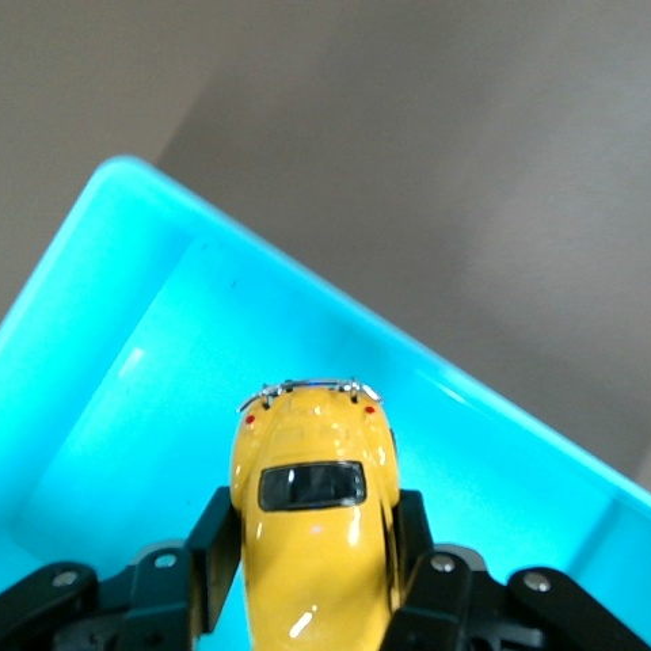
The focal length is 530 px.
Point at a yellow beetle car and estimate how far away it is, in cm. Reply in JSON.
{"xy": [315, 461], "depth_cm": 12.9}
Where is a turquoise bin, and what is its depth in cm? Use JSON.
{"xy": [79, 446], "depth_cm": 30.4}
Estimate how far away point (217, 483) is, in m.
0.302
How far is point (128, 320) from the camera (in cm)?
29.5
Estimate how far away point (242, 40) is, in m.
0.302
